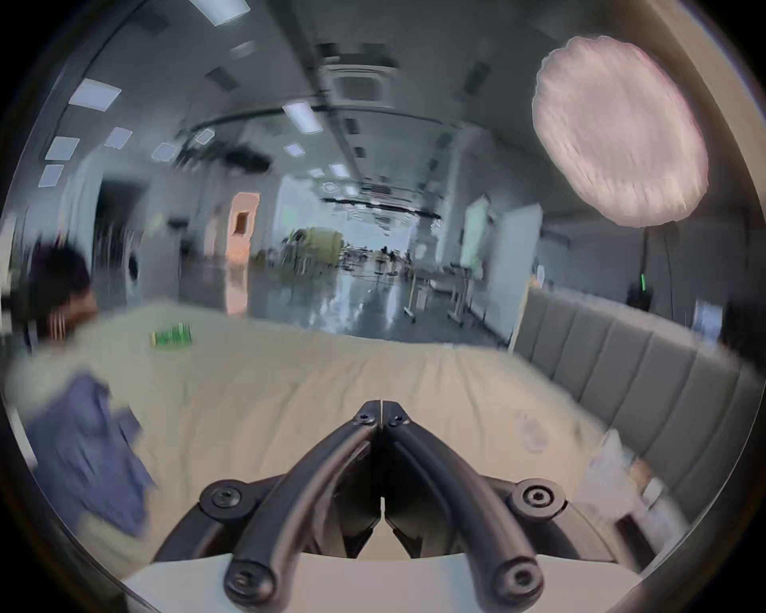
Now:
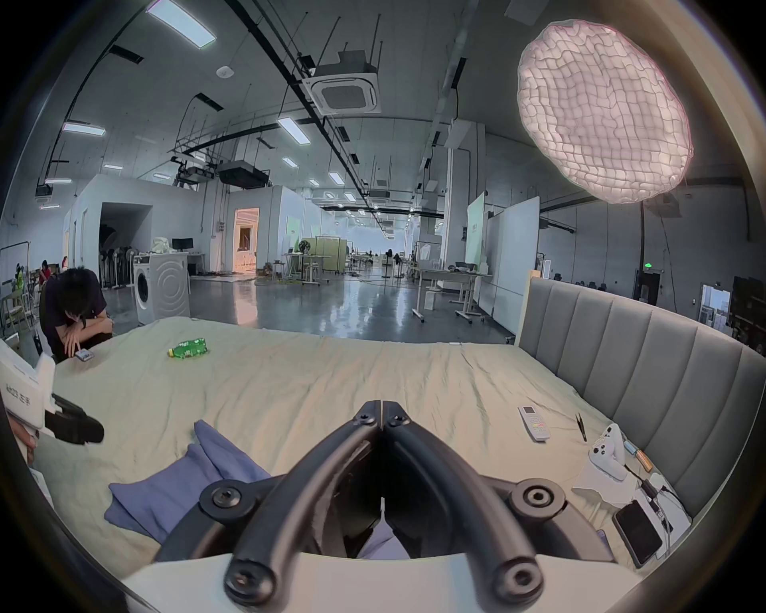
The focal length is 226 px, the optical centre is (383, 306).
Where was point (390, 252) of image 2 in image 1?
[385, 248]
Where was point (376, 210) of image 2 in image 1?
[375, 205]
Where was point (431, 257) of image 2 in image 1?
[426, 257]
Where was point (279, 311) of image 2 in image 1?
[269, 301]
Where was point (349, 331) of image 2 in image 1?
[338, 326]
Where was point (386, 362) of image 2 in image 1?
[379, 361]
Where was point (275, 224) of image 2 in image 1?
[272, 212]
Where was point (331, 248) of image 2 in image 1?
[326, 240]
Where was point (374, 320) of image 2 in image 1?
[364, 316]
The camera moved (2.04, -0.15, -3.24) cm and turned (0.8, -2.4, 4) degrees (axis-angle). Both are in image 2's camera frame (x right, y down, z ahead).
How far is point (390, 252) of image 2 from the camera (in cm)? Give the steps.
In image 1: (385, 248)
Lens distortion: small
Corrected for the turn = (385, 248) rotated by (-0.8, 2.4, -4) degrees = (391, 251)
Shift in x = 391 - 390 = 1 px, too small to triangulate
Depth ≈ 683.5 cm
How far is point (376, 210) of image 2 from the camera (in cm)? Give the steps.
In image 1: (375, 205)
Lens distortion: small
Corrected for the turn = (375, 205) rotated by (-0.8, 2.4, -4) degrees = (378, 209)
Shift in x = 378 - 376 = 2 px, too small to triangulate
Depth ≈ 686.2 cm
